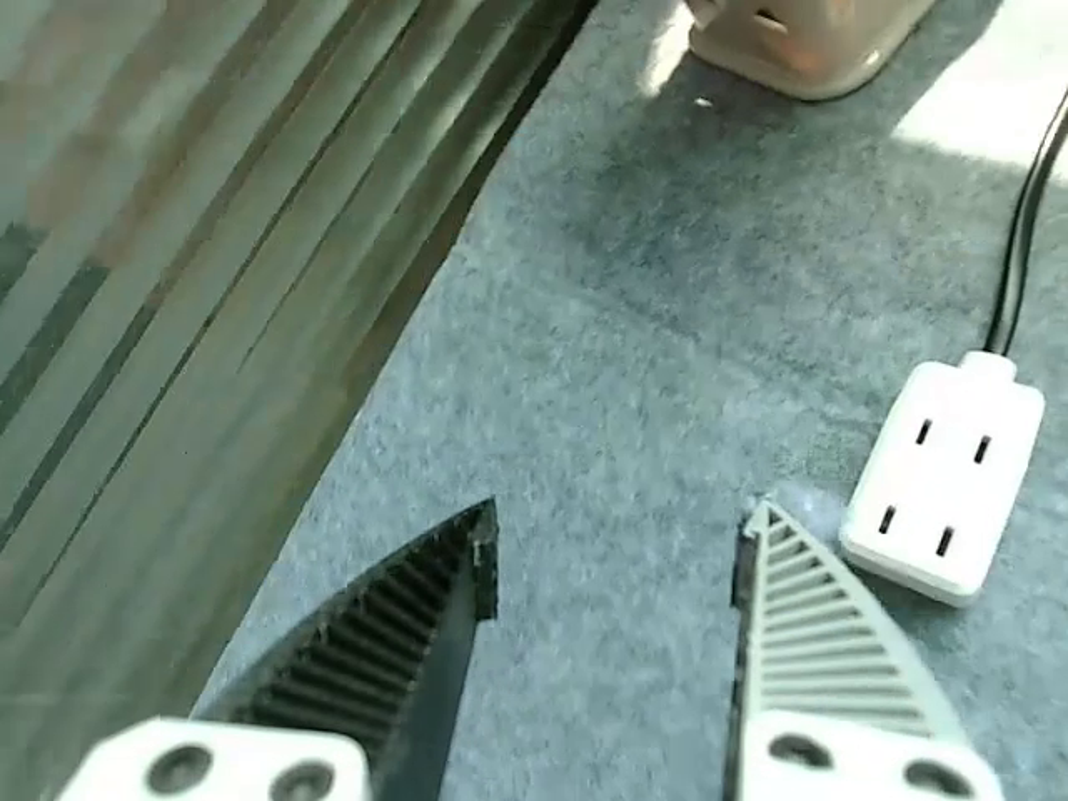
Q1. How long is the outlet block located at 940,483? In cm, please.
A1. About 5.9 cm.

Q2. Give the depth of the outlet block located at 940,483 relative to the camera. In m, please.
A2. About 0.169 m.

